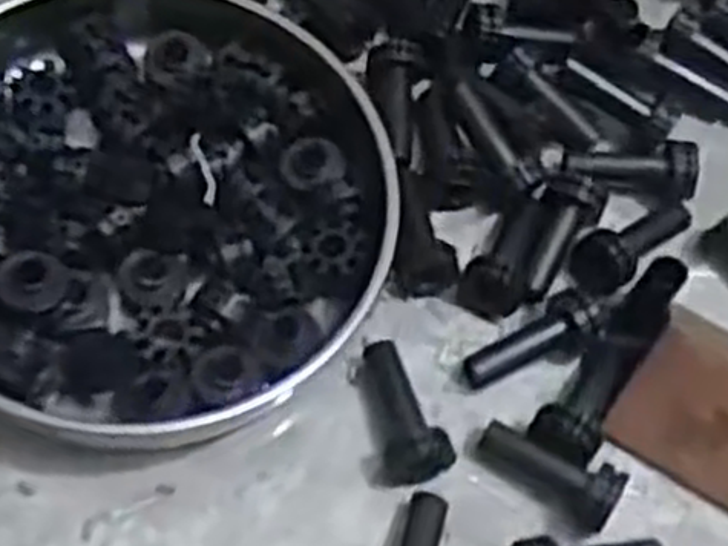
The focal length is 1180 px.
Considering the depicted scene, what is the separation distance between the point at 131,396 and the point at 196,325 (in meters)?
0.026

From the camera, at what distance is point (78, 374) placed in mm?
309

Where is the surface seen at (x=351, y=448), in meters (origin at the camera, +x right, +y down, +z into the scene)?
(-0.003, 0.047, 0.313)

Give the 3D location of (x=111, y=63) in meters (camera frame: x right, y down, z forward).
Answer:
(-0.074, -0.061, 0.340)

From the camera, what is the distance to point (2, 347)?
27.7cm

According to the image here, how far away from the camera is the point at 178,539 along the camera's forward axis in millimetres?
294

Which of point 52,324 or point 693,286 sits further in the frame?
point 693,286

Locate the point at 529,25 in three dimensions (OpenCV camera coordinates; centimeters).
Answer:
(5.2, -7.8, 38.1)

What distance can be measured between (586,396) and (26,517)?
150 mm

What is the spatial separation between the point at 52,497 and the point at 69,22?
145 mm

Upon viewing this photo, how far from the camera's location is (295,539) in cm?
30.0

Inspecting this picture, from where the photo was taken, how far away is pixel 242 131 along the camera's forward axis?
1.089 feet

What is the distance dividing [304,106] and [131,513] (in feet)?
0.409

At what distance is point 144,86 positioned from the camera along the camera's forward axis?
0.337 meters

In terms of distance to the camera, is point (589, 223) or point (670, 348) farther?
point (589, 223)

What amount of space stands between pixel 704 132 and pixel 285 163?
0.137 m

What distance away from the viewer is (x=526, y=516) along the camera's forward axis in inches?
12.27

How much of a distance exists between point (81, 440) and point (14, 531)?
28mm

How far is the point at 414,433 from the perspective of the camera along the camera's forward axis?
301 millimetres

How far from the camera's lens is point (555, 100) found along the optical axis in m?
0.365
